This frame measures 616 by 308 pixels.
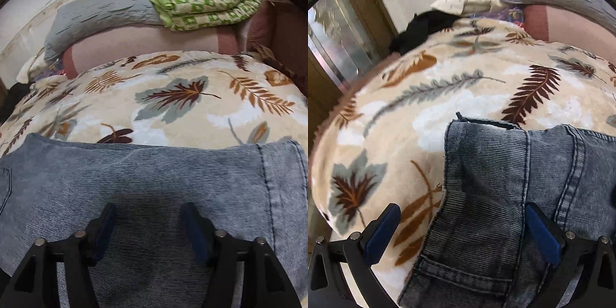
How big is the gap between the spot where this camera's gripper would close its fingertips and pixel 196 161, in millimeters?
60

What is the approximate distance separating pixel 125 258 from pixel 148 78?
1.098 feet

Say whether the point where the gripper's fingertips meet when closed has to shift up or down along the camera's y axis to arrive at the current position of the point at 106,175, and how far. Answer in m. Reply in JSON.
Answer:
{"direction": "up", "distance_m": 0.026}

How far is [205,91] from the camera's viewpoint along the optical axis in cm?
23.3

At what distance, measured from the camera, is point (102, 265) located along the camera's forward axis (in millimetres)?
88

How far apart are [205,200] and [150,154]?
7.0cm

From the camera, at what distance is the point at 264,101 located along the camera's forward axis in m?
0.202

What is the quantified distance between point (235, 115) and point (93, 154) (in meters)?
0.201

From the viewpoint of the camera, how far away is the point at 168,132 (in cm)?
18.4

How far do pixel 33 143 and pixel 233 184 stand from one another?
29.9cm

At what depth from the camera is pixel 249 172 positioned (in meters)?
0.111

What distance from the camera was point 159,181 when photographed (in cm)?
12.8

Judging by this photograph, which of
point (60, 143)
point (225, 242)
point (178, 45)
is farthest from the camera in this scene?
point (178, 45)

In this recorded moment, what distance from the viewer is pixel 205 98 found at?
0.723 ft

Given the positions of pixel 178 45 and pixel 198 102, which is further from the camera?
pixel 178 45

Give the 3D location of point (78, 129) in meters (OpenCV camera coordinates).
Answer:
(-0.132, -0.045, 0.231)

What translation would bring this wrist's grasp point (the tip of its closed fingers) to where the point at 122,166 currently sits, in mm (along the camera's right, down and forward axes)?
(-28, -35, 20)

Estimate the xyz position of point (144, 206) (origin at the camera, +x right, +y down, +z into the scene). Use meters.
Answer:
(-0.008, 0.044, 0.117)

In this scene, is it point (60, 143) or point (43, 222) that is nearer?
point (43, 222)

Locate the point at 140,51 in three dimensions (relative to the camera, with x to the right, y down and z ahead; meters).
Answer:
(-0.050, -0.417, 0.479)

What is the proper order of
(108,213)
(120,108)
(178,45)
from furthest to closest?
(178,45)
(120,108)
(108,213)

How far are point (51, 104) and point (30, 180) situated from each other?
0.308m

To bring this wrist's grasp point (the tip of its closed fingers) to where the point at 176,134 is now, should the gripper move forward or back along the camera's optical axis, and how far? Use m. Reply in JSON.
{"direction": "forward", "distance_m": 0.054}

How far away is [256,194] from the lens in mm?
99

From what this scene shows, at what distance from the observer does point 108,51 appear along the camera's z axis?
19.08 inches

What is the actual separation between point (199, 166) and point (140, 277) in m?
0.107
